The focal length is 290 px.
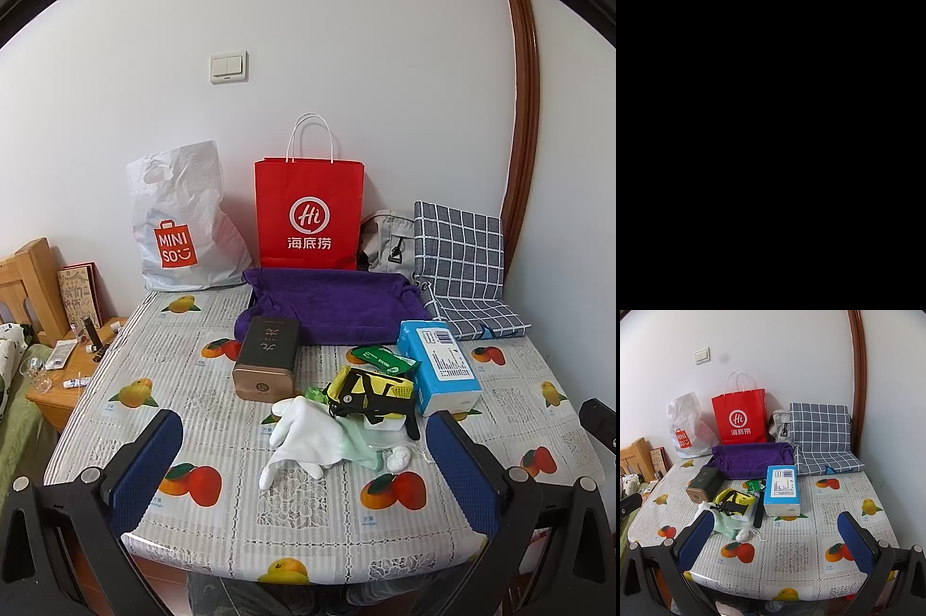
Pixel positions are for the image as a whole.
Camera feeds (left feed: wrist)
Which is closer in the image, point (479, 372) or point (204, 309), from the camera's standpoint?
point (479, 372)

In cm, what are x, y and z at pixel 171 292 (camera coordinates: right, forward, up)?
(-31.4, 62.5, 4.0)

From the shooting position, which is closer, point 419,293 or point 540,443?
point 540,443

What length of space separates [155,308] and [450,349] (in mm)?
580

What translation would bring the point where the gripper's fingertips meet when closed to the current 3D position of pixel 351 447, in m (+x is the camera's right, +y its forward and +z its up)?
(0.053, 0.185, -0.119)

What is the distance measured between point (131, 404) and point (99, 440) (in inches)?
3.20

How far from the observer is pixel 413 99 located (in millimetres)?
561

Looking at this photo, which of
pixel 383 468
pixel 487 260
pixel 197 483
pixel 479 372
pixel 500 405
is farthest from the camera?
pixel 487 260

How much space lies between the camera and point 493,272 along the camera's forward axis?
0.62 metres

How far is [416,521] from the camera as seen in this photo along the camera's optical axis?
24.9cm

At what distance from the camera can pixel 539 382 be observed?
0.43 metres

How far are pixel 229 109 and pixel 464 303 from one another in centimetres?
72.2

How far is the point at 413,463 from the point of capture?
31.6 centimetres

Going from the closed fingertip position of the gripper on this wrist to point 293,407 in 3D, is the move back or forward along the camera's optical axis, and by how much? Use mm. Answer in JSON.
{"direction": "forward", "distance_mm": 210}

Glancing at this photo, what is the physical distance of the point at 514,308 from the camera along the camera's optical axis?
2.431 ft

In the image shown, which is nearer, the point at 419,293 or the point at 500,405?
the point at 500,405

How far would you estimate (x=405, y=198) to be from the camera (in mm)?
715

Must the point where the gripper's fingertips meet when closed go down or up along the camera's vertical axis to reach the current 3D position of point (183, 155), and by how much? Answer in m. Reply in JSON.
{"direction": "up", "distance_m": 0.322}

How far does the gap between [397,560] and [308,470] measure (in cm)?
15.3

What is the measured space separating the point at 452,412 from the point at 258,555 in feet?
1.08

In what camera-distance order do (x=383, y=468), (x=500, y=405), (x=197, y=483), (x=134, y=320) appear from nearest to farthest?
(x=197, y=483)
(x=383, y=468)
(x=500, y=405)
(x=134, y=320)

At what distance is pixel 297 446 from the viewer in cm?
30.1

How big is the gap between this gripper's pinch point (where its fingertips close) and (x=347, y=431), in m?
0.23

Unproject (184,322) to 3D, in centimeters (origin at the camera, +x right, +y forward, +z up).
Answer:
(-24.2, 53.6, -2.7)

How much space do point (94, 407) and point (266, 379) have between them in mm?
290

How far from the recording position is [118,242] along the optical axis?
2.348 ft

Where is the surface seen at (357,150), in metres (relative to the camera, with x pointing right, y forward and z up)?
(0.122, 0.642, 0.393)
